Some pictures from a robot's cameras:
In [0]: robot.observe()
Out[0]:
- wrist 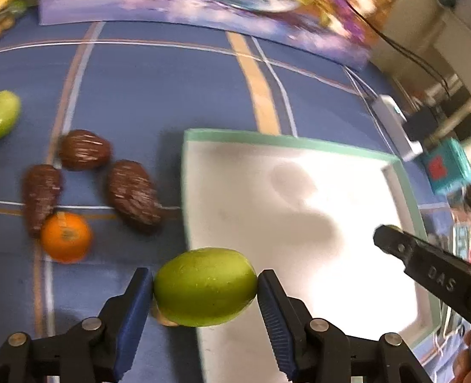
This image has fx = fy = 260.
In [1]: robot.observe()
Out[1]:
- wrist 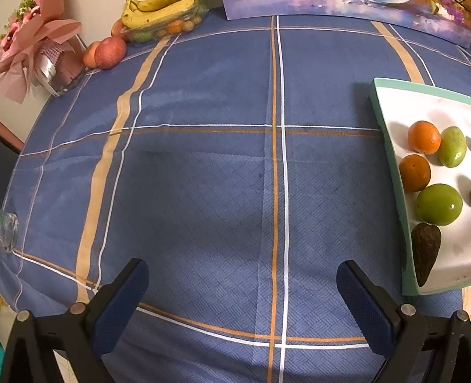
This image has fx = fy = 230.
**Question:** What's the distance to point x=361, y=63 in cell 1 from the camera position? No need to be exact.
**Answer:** That's 24 cm.

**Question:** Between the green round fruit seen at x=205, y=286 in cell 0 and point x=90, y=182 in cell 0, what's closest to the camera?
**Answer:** The green round fruit seen at x=205, y=286 in cell 0 is closer to the camera.

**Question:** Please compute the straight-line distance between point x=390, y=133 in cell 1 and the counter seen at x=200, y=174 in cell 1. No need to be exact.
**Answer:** Looks like 21 cm.

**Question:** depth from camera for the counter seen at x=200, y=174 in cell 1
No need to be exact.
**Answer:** The depth is 23 cm.

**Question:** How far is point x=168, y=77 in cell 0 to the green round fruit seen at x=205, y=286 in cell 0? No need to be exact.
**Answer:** Looks like 23 cm.

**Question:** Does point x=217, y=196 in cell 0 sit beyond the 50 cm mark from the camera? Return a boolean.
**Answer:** false

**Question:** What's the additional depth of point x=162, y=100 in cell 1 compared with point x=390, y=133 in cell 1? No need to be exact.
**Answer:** 9 cm.

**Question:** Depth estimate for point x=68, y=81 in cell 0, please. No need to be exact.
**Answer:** Depth: 22 cm.

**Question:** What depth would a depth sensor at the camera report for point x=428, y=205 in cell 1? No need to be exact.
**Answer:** Around 14 cm.

